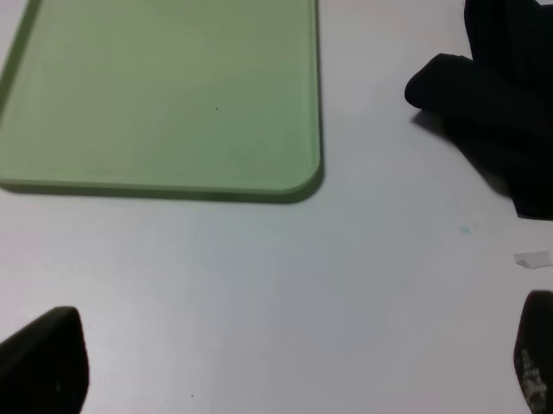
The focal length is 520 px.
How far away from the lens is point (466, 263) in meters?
0.387

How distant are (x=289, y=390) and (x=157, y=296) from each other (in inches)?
4.27

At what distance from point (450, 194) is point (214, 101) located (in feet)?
0.685

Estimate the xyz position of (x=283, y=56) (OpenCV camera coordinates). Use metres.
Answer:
(0.007, -0.134, 0.479)

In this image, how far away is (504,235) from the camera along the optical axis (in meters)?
0.401

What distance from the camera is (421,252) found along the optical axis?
0.390 meters

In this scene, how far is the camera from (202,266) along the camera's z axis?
0.376 metres

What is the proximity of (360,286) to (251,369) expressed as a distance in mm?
96

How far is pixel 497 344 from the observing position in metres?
0.357

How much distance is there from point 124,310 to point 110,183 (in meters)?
0.098

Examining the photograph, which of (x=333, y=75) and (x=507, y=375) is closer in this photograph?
(x=507, y=375)

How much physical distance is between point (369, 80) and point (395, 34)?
0.224 ft

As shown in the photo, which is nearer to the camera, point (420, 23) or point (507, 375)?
point (507, 375)

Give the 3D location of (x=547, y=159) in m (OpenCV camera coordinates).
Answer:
(0.203, -0.033, 0.397)

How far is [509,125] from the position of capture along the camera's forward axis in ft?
1.300

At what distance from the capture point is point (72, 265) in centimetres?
37.2

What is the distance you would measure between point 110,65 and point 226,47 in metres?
0.104

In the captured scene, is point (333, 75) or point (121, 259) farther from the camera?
point (333, 75)

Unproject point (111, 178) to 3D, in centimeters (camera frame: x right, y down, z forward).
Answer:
(-12.6, -2.0, 40.5)

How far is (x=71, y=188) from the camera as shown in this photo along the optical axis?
0.403 meters

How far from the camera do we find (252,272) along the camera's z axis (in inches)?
14.78
